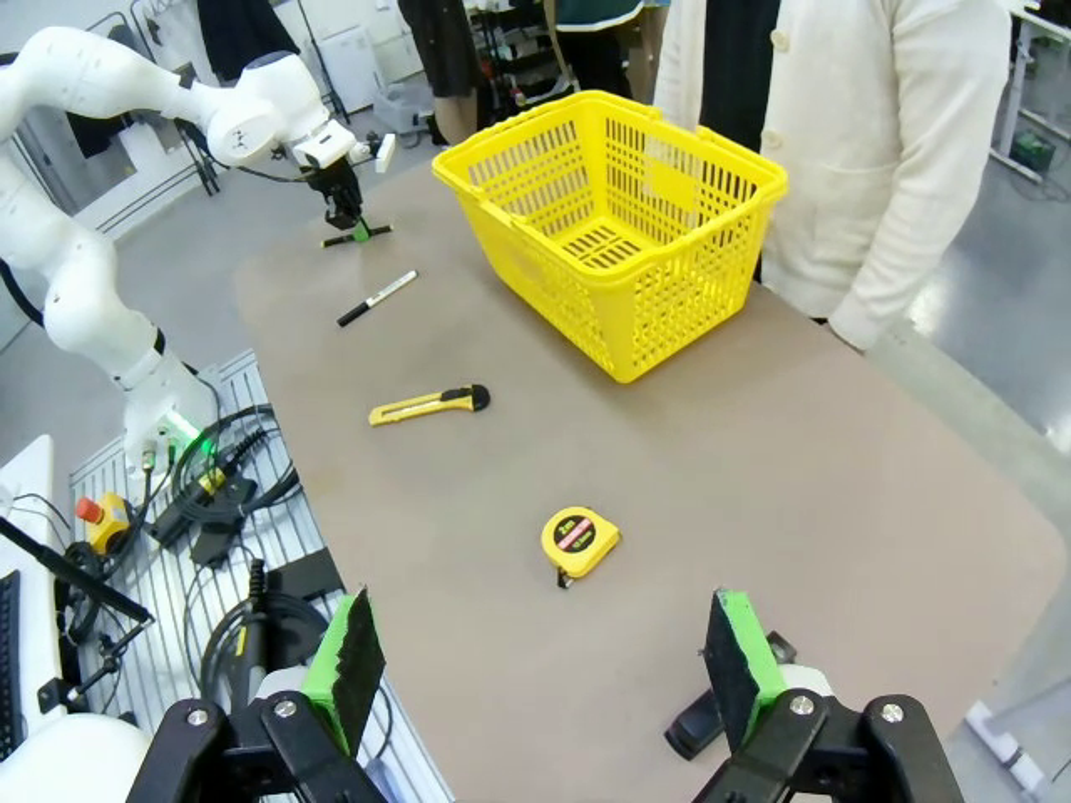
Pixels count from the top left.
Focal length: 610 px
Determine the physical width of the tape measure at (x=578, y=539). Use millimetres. 60 mm
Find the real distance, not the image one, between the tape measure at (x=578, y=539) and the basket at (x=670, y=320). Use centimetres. 23.7 cm
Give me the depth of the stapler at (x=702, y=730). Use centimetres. 41.2 cm
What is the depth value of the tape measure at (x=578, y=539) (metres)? 0.532 m
